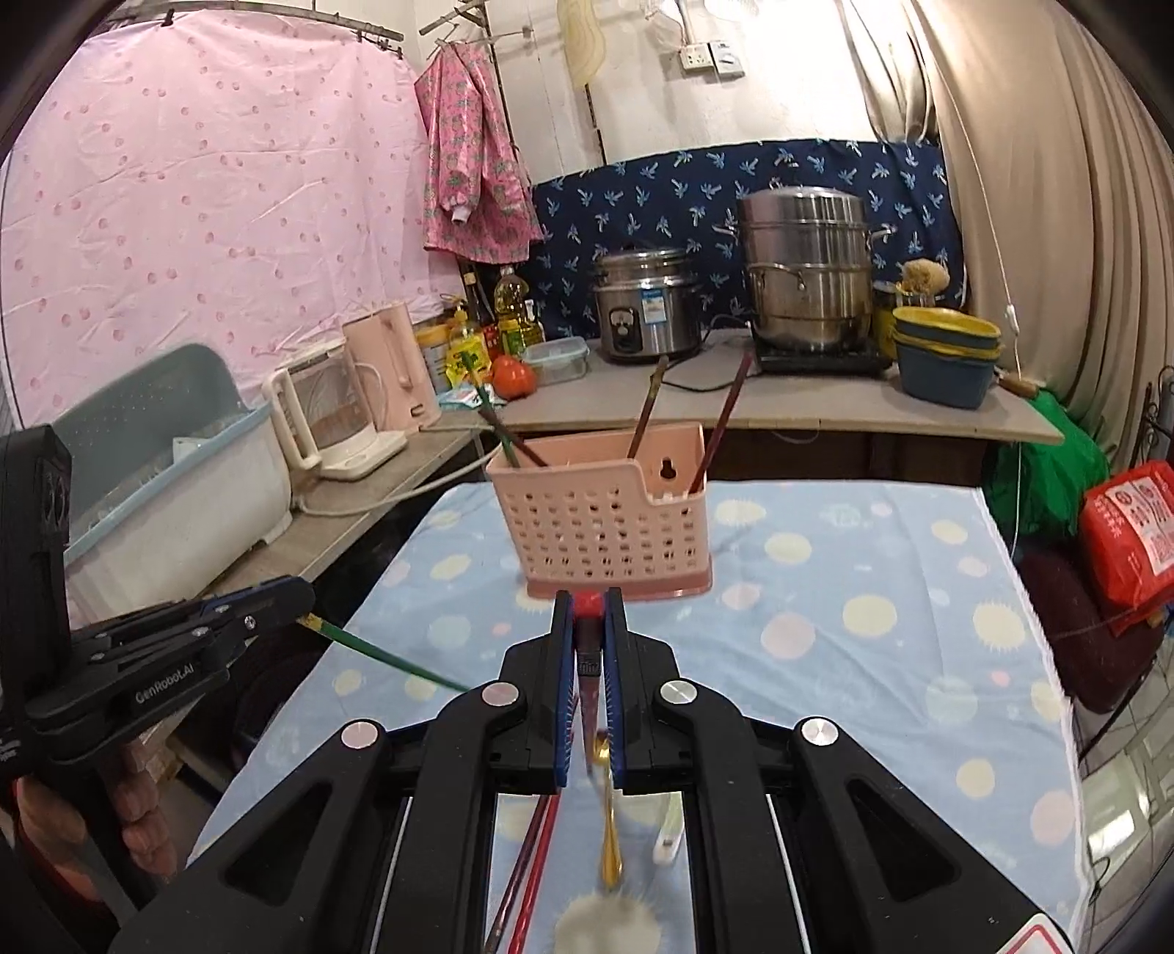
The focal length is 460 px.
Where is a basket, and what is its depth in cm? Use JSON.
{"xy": [588, 521], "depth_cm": 39.0}
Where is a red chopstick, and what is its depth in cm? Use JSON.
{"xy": [548, 823], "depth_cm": 24.1}
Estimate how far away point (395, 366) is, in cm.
73.5
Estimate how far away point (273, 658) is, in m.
0.660
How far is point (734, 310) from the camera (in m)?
1.160
